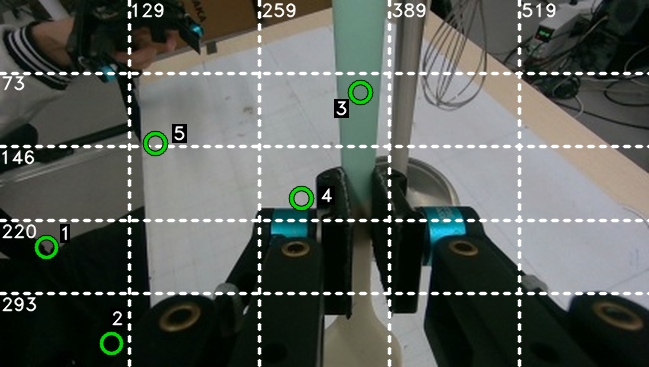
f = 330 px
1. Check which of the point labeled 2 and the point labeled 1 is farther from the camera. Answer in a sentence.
It's the point labeled 1.
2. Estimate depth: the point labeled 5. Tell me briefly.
Close to 0.501 m.
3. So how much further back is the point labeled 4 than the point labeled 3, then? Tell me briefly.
Roughly 0.327 m farther from the camera.
